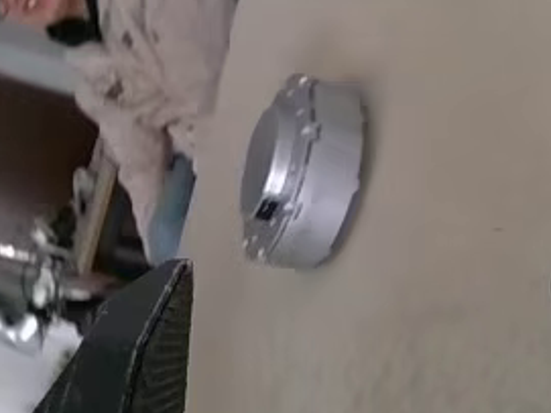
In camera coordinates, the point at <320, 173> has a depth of 348 millimeters.
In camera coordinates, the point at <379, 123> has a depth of 359 millimeters.
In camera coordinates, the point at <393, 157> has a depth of 333 millimeters.
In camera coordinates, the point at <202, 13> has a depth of 1265 millimeters.
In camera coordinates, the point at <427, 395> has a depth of 261 millimeters.
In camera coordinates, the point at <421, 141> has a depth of 310 millimeters.
